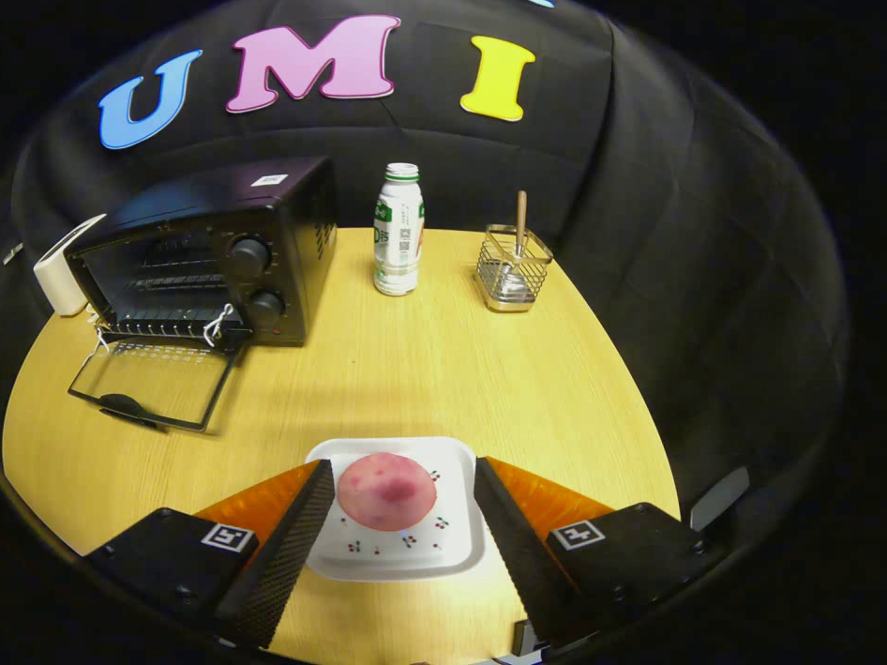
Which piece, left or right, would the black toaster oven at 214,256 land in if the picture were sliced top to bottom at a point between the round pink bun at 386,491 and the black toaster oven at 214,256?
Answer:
Left.
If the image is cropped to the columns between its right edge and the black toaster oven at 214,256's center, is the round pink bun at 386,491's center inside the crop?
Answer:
Yes.
